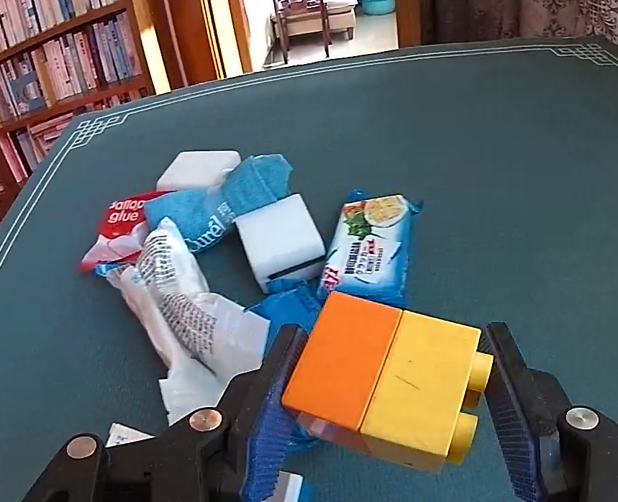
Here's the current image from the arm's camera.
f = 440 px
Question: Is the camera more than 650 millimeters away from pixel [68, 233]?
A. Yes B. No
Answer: B

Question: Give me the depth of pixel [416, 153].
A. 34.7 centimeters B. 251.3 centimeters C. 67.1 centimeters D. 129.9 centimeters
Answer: A

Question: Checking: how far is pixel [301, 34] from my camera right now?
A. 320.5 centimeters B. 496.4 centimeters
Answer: A

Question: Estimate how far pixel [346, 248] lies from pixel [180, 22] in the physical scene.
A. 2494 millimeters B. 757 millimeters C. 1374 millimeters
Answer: C

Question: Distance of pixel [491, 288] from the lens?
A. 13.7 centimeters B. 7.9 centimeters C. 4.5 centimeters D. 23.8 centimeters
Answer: D

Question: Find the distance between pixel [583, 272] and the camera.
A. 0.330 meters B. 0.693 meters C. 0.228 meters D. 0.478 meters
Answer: C

